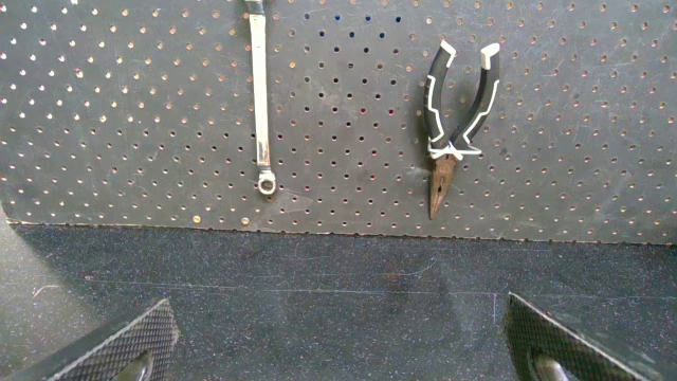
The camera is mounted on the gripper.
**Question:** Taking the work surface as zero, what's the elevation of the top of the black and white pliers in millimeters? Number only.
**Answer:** 185

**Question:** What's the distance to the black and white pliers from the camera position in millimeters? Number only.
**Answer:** 310

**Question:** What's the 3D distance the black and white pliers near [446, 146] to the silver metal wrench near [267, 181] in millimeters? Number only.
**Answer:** 176

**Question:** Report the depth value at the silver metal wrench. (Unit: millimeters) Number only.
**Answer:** 347

